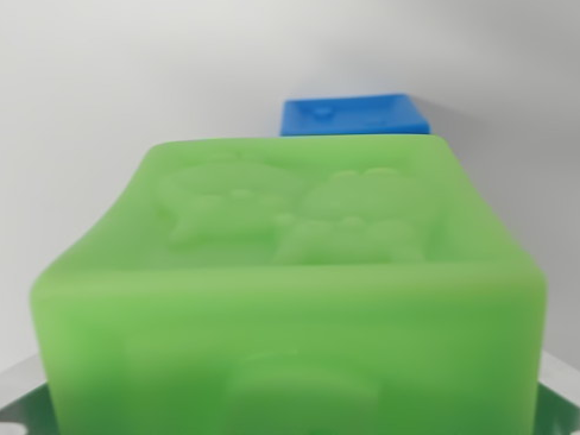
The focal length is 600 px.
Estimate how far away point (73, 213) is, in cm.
27.6
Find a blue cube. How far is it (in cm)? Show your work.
Position in the image: (385, 113)
Edges: (283, 115), (419, 113)
Apparent size = √((419 - 283)² + (115 - 113)²) = 136 px
Actual size ≈ 5.4 cm
Distance from the camera = focal length · actual size / apparent size = 600 · 5.4 / 136 = 23.8 cm
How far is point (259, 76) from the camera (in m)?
0.257
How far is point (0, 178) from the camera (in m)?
0.271
